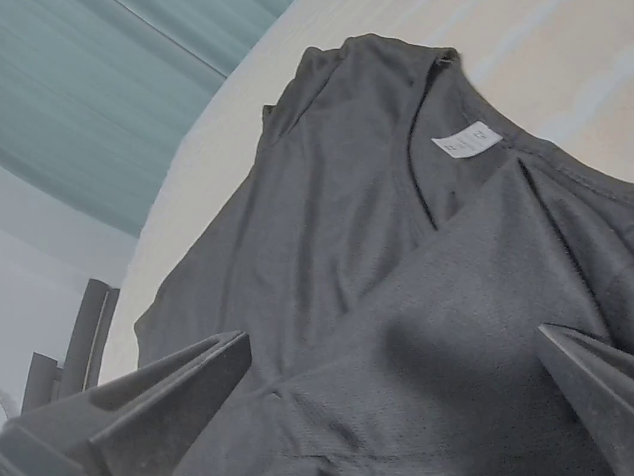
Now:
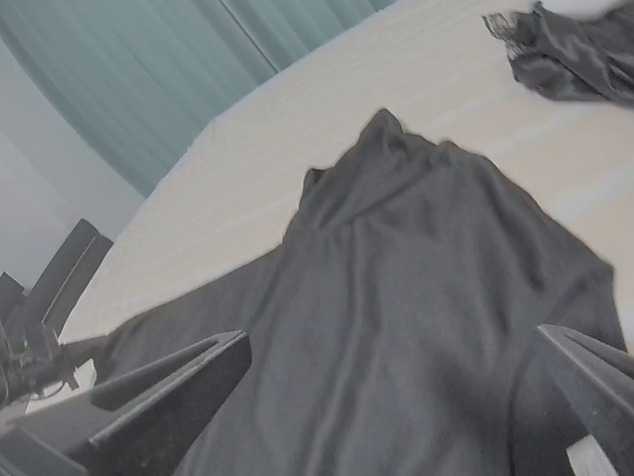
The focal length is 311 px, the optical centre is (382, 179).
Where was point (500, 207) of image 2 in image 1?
[384, 56]
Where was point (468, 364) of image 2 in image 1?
[380, 147]
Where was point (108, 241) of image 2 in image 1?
[119, 287]
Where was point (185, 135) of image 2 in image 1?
[161, 166]
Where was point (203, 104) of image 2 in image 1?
[169, 131]
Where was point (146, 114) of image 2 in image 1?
[119, 158]
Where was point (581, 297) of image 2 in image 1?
[441, 74]
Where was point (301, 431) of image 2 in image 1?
[287, 256]
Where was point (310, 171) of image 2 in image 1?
[264, 108]
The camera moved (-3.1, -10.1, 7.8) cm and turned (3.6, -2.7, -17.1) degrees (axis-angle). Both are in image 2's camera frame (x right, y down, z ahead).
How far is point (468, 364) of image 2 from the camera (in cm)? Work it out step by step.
In image 1: (380, 147)
Lens distortion: too large to triangulate
Depth: about 14.1 cm
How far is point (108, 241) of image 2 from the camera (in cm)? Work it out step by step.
In image 1: (119, 287)
Lens distortion: too large to triangulate
Depth: about 176.5 cm
